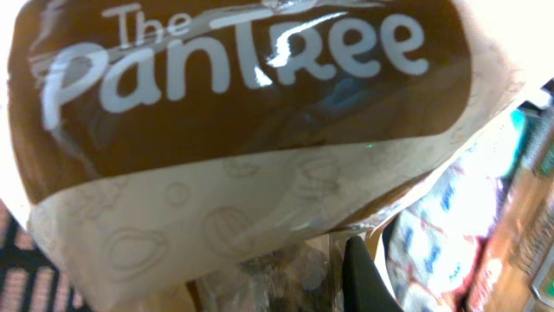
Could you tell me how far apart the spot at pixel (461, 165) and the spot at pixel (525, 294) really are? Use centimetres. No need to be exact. My estimate is 10cm.
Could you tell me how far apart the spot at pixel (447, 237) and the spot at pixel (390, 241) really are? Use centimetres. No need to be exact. My estimate is 6cm.
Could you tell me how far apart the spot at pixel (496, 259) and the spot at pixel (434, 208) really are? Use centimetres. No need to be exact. My estimate is 6cm.
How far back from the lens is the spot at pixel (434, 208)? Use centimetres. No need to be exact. Estimated at 23cm.
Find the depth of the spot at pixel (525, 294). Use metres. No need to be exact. It's about 0.20m away.
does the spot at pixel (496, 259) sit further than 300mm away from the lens nope
